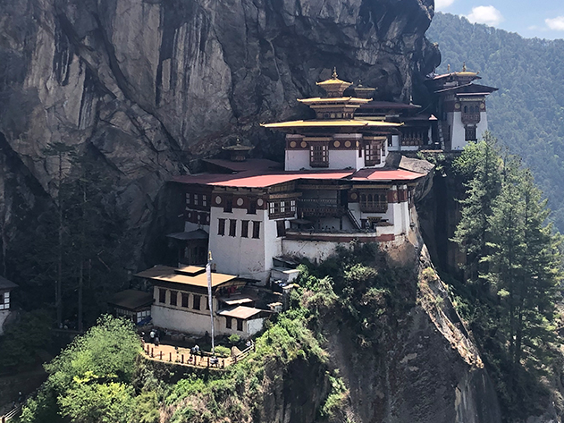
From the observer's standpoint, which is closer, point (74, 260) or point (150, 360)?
point (150, 360)

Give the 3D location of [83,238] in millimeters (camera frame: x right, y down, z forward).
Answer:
(-13858, 1884, 50430)

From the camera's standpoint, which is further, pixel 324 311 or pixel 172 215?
pixel 172 215

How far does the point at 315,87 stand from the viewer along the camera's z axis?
229ft

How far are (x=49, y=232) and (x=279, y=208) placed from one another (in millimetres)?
16537

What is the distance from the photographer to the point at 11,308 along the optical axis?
164ft

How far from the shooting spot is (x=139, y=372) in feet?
139

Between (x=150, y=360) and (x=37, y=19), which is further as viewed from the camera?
(x=37, y=19)

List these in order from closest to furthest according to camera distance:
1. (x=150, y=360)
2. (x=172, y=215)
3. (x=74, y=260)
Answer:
(x=150, y=360)
(x=74, y=260)
(x=172, y=215)

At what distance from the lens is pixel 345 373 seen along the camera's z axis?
4763 centimetres

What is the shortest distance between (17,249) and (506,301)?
3923 centimetres

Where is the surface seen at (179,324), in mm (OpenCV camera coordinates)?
(-6806, 7469, 47483)

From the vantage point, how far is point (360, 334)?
4873 centimetres

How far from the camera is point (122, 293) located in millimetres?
51130

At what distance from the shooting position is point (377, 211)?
181 ft

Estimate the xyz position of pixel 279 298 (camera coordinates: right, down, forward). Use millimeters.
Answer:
(-174, 5802, 47768)

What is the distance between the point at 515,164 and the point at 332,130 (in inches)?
775

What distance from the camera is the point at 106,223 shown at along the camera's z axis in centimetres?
5589

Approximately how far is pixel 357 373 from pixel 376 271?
7.45 metres

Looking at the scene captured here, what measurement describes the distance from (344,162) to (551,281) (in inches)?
776

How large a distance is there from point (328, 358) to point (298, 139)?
2117 centimetres

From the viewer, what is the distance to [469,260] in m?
66.5

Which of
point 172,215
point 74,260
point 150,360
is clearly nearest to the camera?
point 150,360
